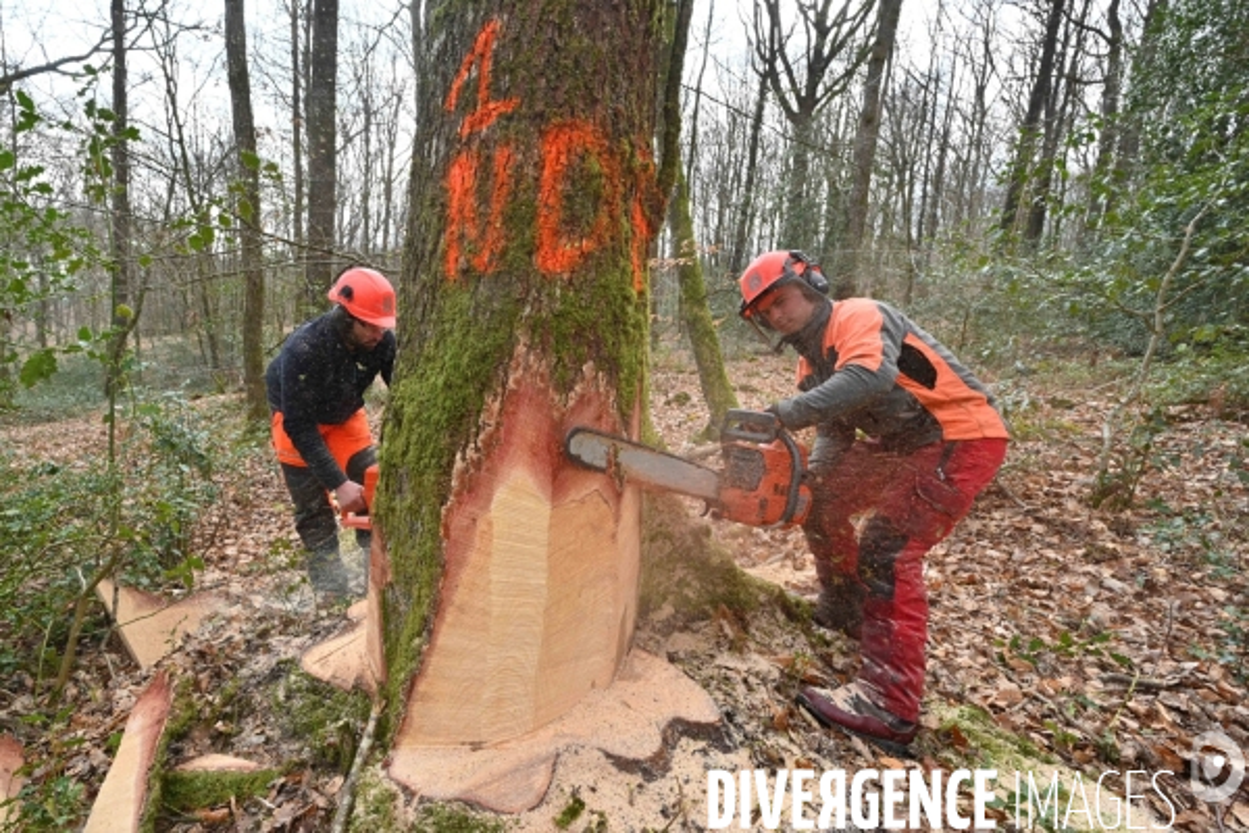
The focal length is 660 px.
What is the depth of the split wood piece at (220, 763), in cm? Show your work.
Endpoints: (178, 764), (263, 766)
Physical size ≈ 23.8 cm
Size in pixels = √((263 - 178)² + (766 - 764)²) = 85 px
Depth = focal length × physical size / size in pixels = 660 × 23.8 / 85 = 184.8 cm
